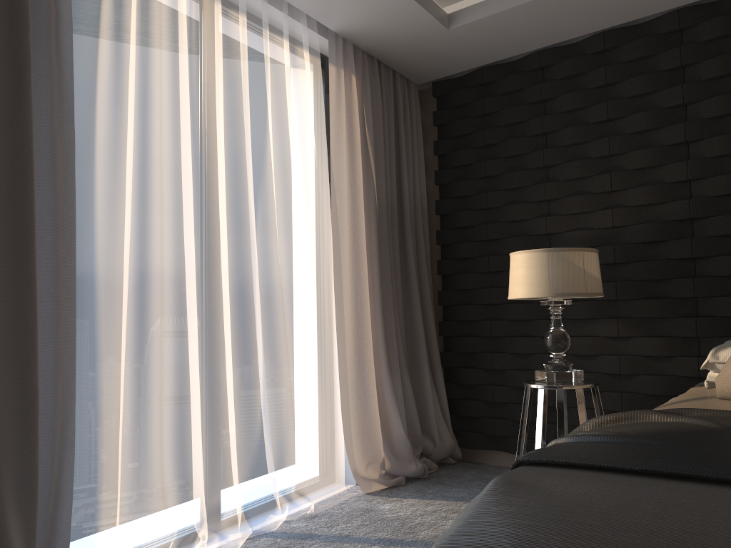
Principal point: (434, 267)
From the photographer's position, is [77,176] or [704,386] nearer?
[77,176]

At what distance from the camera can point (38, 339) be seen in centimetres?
182

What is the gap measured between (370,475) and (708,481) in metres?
2.44

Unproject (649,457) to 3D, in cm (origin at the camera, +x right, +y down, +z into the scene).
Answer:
(49, 43, 144)

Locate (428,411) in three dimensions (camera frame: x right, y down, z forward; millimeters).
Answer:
(-36, 862, 3768)

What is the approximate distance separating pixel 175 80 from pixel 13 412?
4.49 feet

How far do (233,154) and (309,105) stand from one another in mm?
604

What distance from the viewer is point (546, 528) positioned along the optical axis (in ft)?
4.24

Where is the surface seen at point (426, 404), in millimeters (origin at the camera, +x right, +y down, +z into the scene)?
(-49, 821, 3775)

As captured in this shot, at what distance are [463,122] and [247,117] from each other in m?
1.63

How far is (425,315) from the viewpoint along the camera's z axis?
4035 millimetres

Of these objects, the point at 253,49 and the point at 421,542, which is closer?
the point at 421,542

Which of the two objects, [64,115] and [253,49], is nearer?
[64,115]

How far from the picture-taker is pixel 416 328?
3835 millimetres

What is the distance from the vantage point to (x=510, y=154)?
12.5ft

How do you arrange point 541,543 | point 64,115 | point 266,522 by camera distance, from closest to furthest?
point 541,543 → point 64,115 → point 266,522

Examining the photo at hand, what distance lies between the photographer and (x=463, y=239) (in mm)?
4043

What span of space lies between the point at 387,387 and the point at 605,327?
1.24m

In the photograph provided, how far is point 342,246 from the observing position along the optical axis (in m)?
3.39

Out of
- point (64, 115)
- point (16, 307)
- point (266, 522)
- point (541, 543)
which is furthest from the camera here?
point (266, 522)

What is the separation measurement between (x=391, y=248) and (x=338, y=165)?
2.05 ft

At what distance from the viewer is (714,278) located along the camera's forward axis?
10.2 ft

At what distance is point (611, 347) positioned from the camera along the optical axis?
11.2 ft
